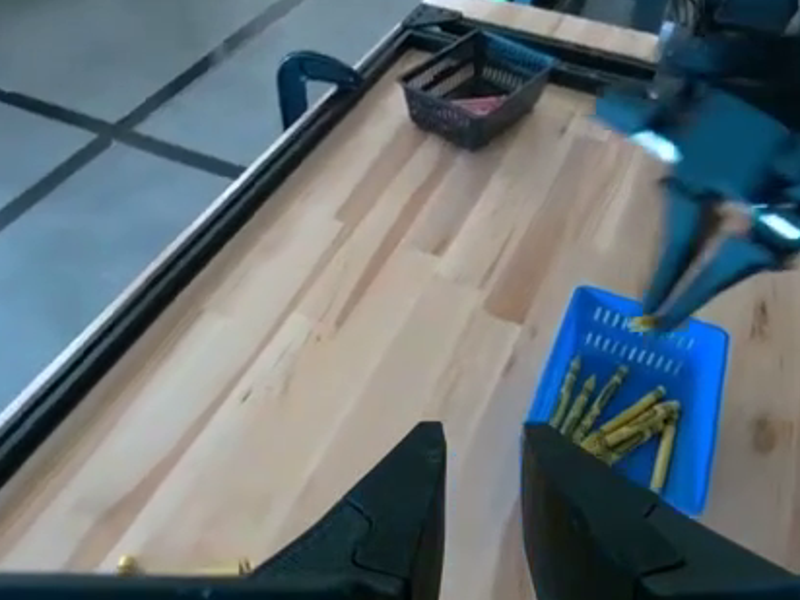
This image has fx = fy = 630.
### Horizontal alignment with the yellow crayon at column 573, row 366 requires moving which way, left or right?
Right.

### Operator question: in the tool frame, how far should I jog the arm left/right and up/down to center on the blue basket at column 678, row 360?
Right by 0.178 m, down by 0.118 m.

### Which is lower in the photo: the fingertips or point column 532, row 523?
Point column 532, row 523.

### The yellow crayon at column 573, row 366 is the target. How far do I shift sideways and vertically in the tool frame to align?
Right by 0.100 m, down by 0.126 m.

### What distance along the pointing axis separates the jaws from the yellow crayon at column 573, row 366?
Around 0.357 m.

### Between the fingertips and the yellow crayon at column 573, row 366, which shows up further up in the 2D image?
The yellow crayon at column 573, row 366.

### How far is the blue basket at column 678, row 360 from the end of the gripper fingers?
Around 0.408 m.

